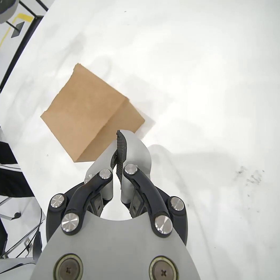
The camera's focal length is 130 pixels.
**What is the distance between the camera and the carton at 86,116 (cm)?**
12.5

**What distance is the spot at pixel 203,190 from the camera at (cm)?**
15.7

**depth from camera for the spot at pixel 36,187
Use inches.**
9.4

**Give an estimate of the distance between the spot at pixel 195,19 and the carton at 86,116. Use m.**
0.214

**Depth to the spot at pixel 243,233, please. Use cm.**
14.1

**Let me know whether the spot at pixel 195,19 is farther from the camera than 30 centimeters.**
No

